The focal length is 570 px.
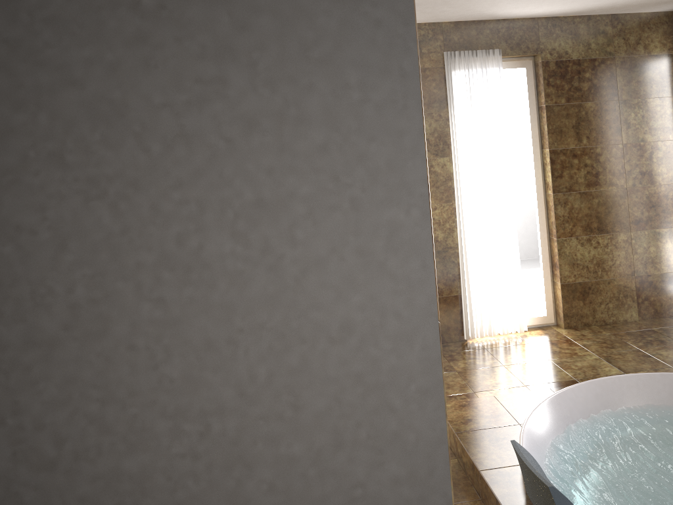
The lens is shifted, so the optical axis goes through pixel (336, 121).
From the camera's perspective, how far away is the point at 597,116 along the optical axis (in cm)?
462

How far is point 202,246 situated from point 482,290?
425cm

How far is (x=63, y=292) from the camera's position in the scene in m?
0.48

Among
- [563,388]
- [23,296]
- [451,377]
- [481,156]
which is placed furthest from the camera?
[481,156]

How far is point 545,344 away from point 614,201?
1292 millimetres

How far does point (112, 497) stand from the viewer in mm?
482

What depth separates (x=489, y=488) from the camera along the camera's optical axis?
2.37 meters

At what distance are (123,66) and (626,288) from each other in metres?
5.00

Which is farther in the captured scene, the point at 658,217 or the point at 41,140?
the point at 658,217

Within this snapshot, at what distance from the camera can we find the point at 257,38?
514 millimetres

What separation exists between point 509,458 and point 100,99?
9.06 feet

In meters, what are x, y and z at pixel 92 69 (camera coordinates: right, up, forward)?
(-0.21, 0.05, 0.50)

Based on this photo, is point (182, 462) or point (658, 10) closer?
point (182, 462)

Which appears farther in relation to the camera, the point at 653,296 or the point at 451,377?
the point at 653,296

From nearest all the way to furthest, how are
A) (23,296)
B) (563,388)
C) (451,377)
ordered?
(23,296) → (563,388) → (451,377)

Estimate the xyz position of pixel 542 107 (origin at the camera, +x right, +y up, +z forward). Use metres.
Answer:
(1.68, 0.12, 4.62)

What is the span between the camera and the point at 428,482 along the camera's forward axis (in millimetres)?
513

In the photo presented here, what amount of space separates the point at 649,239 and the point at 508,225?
120 centimetres

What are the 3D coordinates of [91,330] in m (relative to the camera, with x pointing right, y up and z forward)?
(-0.21, -0.18, 0.49)

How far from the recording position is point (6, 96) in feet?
1.60

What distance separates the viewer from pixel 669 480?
7.85ft

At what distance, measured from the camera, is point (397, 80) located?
1.73 ft

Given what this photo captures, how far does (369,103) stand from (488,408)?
10.1ft
